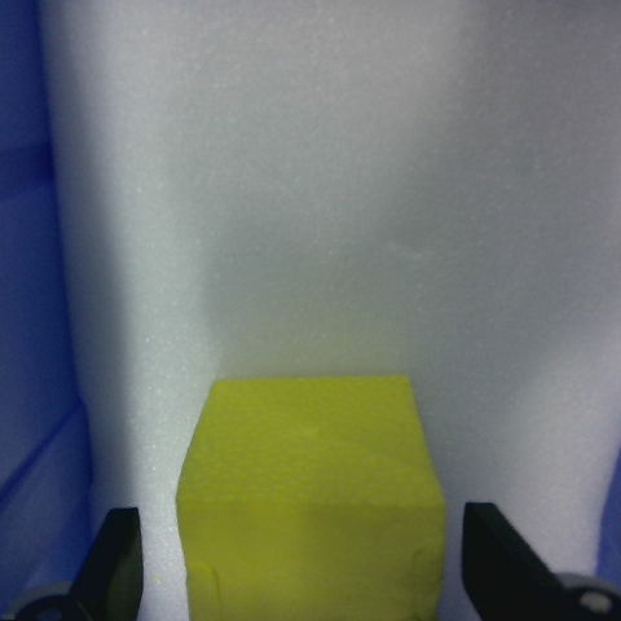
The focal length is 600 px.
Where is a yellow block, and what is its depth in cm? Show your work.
Position in the image: (309, 498)
Opposite edges: (177, 498), (443, 498)
Span in the image = 443 − 177 = 266 px
Physical span ≈ 5.7 cm
Depth = focal length × physical span ÷ span in the image = 600 × 5.7 ÷ 266 = 12.9 cm
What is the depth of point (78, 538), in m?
0.206
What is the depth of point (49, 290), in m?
0.180
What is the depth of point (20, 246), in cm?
16.2
